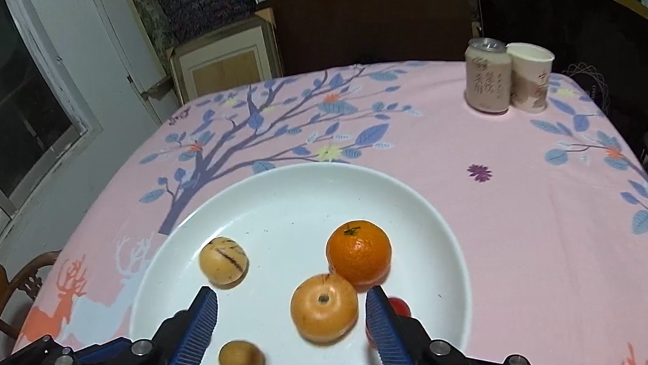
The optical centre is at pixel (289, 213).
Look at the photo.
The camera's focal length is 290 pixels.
Q1. In the camera's frame, with x right, y down, z forward, what is the (x, y, z) position of the purple tree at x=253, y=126 in cm?
A1. (-6.3, -14.6, 43.9)

